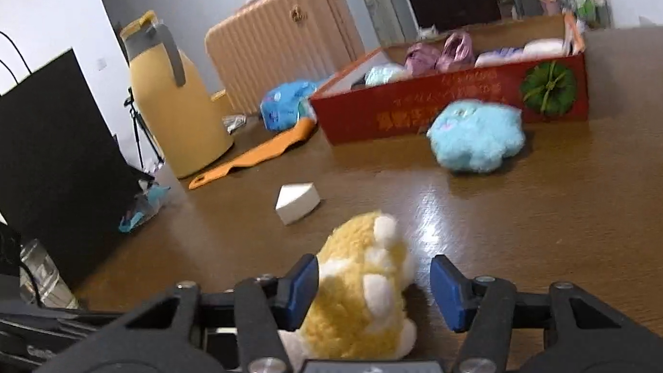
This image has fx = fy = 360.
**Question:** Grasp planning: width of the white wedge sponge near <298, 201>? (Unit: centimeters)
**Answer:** 4.6 cm

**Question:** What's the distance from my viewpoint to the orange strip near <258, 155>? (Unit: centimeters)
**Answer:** 54.1 cm

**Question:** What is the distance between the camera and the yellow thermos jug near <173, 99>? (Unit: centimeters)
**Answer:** 55.2 cm

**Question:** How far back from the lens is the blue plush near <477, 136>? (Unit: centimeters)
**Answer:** 29.5 cm

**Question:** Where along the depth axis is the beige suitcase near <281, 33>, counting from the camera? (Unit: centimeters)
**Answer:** 62.7 cm

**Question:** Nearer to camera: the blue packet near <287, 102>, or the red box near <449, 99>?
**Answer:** the red box

